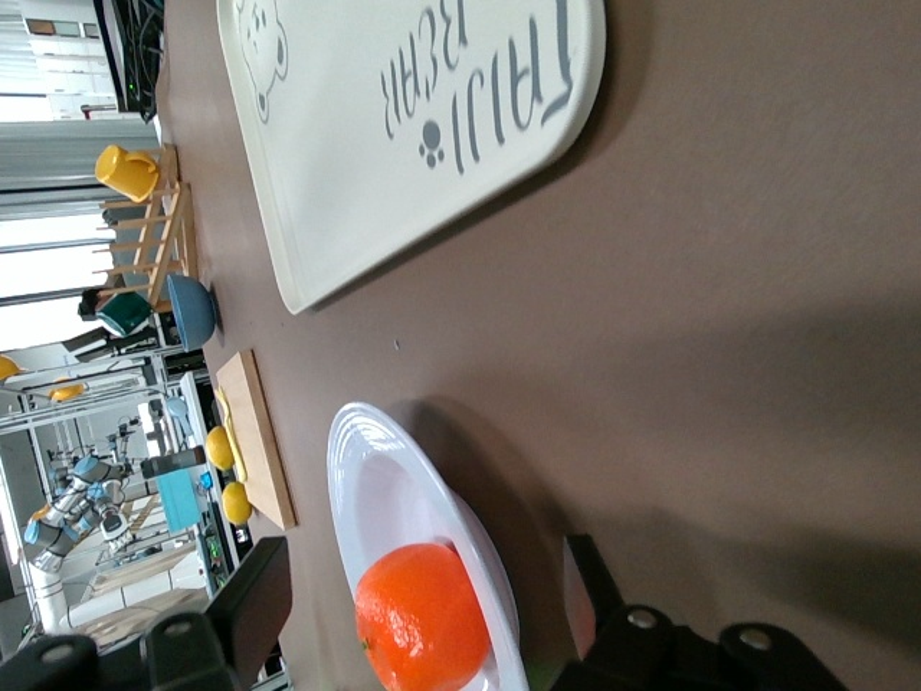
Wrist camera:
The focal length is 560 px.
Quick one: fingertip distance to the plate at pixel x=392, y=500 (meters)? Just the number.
0.188
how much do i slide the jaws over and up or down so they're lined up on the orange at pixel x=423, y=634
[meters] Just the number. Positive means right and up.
-0.007, -0.083
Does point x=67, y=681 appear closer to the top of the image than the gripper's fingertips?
no
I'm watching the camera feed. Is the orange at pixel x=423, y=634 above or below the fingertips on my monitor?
below
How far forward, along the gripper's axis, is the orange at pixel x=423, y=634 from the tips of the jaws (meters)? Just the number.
0.083
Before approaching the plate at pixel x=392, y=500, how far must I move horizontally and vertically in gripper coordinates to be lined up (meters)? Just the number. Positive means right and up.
-0.032, -0.055
